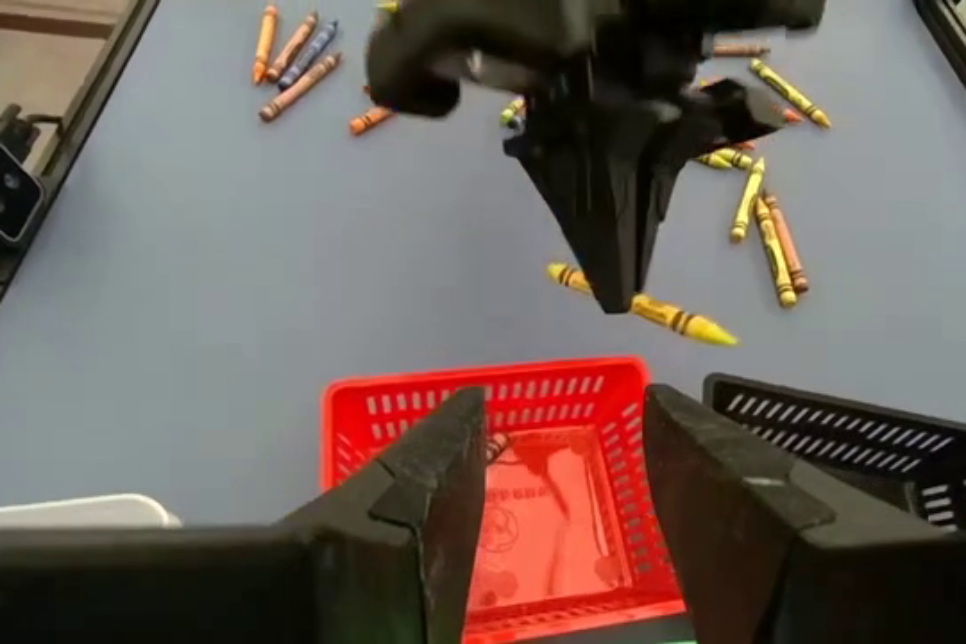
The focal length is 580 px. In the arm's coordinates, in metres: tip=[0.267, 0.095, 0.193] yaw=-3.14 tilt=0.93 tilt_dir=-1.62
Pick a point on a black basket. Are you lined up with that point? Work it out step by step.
Black basket: at (925, 462)
Going straight down, the gripper lands at: (504, 582)
Gap right in the picture ≈ 0.224 m
Gap up in the picture ≈ 0.060 m
Picture right, in the arm's axes = (cos(yaw), sin(yaw)) = (cos(-3.14), sin(-3.14)) = (-1.000, -0.002)
Picture up, in the arm's axes = (-sin(yaw), cos(yaw)) = (0.002, -1.000)
Move = gap right × picture right + gap up × picture up = 0.224 × (-1.000, -0.002) + 0.060 × (0.002, -1.000) = (-0.224, -0.060) m
New position = tip + move = (0.267, 0.095) + (-0.224, -0.060) = (0.043, 0.035) m
Distance to move = √((-0.224)² + (-0.060)²) = 0.232 m
Lined up (within 0.02 m)? 0.232 ≥ 0.02, so no
